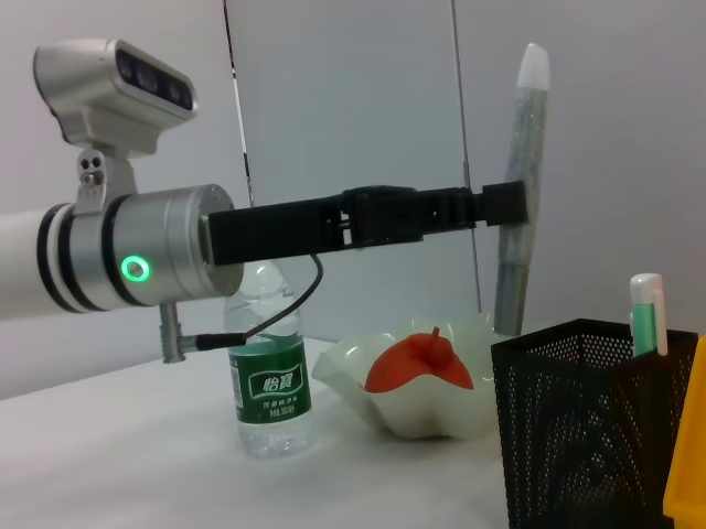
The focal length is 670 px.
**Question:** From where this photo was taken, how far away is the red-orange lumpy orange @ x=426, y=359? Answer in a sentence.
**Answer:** I'd say 0.520 meters.

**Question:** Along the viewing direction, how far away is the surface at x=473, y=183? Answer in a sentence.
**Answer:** The surface at x=473, y=183 sits about 0.640 meters away.

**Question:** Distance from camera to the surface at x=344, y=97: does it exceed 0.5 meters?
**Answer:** yes

